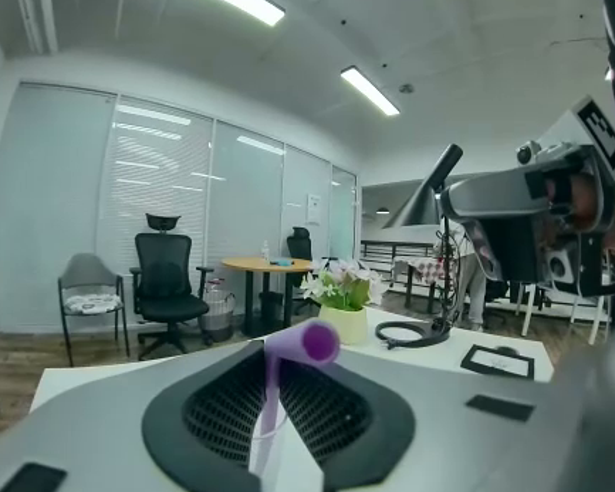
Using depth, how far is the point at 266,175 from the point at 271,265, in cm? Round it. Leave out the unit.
139
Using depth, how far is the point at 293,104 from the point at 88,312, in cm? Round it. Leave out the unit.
364
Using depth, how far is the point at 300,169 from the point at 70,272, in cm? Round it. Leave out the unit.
309
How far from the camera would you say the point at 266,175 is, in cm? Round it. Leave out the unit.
273
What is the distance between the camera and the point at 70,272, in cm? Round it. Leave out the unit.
104
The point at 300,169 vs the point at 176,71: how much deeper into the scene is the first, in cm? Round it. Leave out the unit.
147
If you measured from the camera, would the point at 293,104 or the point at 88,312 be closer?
point at 88,312
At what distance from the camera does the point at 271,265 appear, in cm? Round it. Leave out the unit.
194
